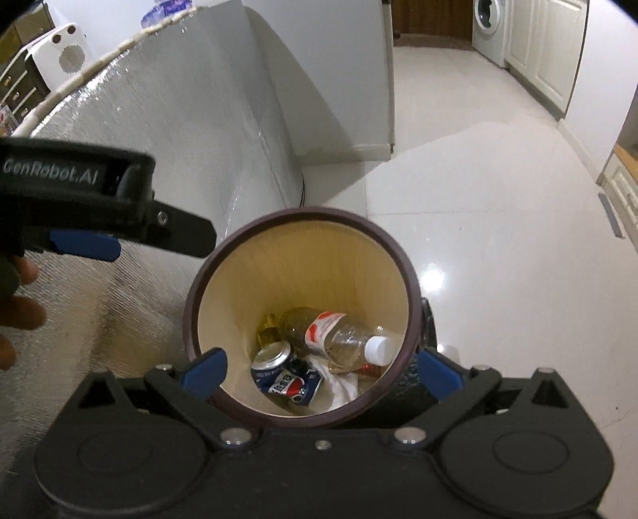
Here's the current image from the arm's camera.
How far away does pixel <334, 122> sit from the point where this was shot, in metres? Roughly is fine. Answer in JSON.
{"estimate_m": 1.00}

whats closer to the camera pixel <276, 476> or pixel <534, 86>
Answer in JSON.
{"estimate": "pixel <276, 476>"}

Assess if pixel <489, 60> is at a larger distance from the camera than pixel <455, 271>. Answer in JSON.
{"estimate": true}

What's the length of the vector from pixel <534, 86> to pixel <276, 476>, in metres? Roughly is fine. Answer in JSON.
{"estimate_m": 2.21}

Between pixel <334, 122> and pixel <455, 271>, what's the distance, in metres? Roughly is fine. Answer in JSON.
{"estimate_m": 0.68}

